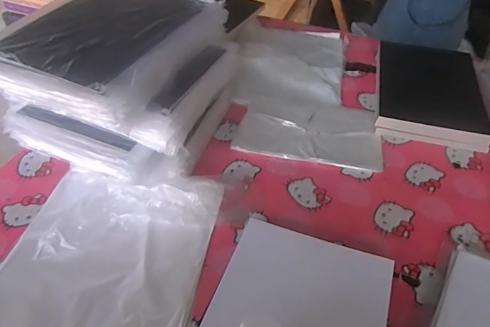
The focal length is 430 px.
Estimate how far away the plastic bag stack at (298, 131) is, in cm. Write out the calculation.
Endpoints: (240, 122), (382, 146)
Physical span ≈ 33.6 cm
Span in pixels = √((382 − 240)² + (146 − 122)²) = 144 px
Depth = focal length × physical span / span in pixels = 430 × 33.6 / 144 = 100.3 cm
